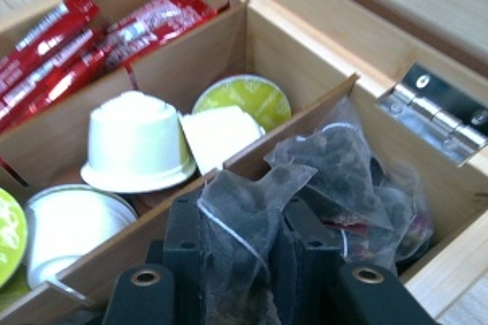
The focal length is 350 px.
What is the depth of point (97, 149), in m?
0.15
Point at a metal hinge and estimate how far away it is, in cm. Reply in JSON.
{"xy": [456, 125], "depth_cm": 12.9}
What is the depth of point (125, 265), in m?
0.13
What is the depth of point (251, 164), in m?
0.14
